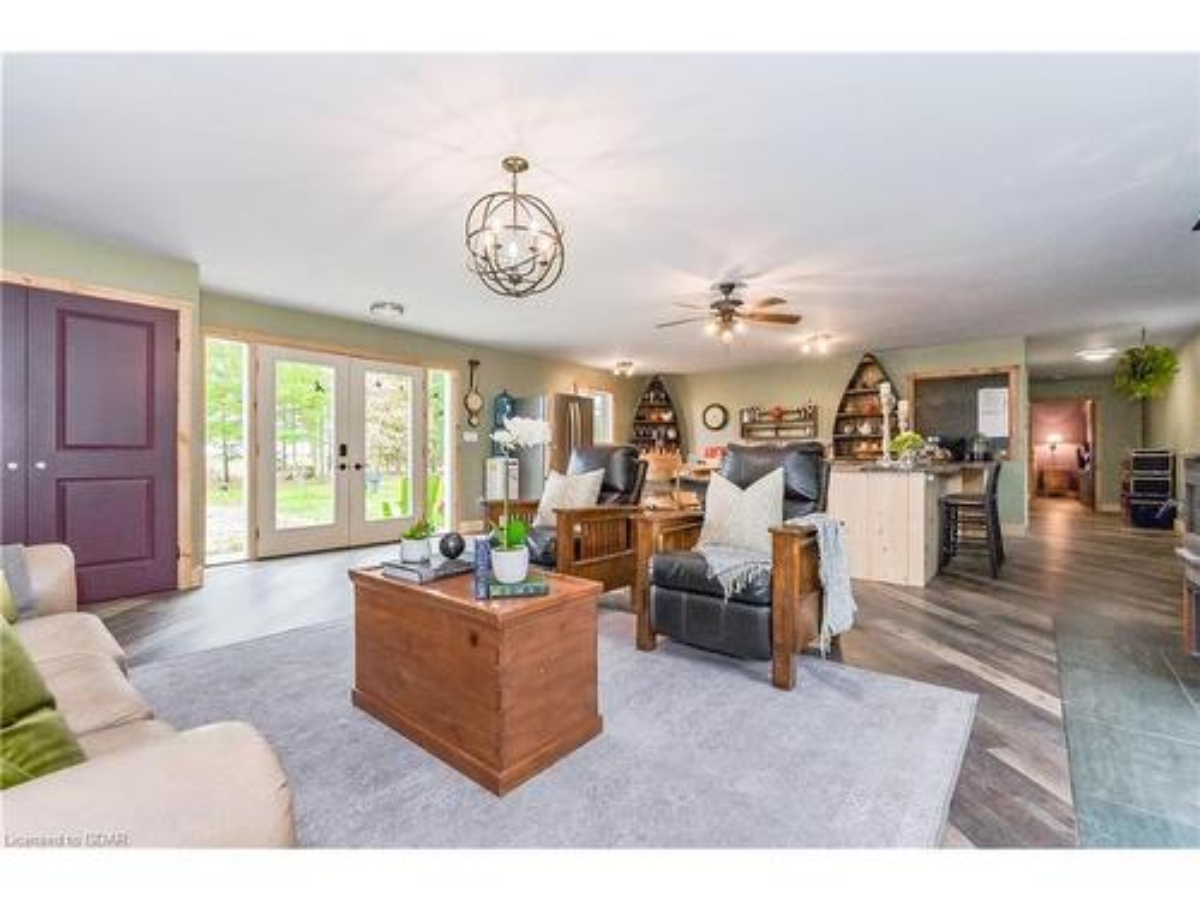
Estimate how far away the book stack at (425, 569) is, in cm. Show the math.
Endpoints: (382, 574), (472, 567)
True size: about 33.0 cm
Apparent size = sqrt((472 - 382)^2 + (574 - 567)^2) = 90 px
Focal length: about 570 px
Depth = focal length * true size / apparent size = 570 * 33.0 / 90 = 209.0 cm
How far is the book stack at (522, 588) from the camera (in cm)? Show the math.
Endpoints: (487, 590), (549, 585)
True size: about 20.0 cm
Apparent size = sqrt((549 - 487)^2 + (590 - 585)^2) = 62 px
Depth = focal length * true size / apparent size = 570 * 20.0 / 62 = 183.9 cm
